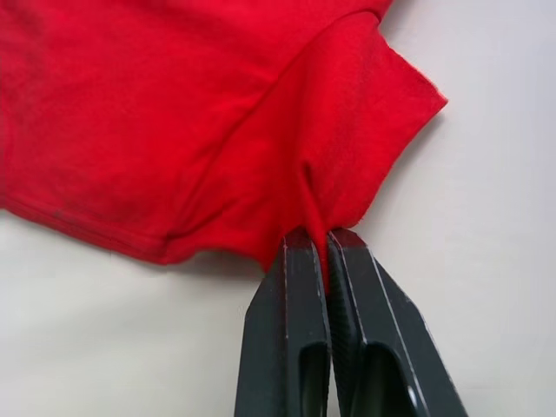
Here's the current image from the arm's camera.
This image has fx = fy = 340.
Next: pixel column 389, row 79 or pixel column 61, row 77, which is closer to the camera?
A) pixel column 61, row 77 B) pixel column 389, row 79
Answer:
B)
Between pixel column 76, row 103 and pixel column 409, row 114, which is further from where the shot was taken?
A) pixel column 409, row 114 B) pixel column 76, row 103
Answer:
B)
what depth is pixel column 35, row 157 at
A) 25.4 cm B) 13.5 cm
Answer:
B)
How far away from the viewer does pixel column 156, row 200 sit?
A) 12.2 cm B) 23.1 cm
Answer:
A)
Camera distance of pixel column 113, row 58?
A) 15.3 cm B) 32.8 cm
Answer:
A)
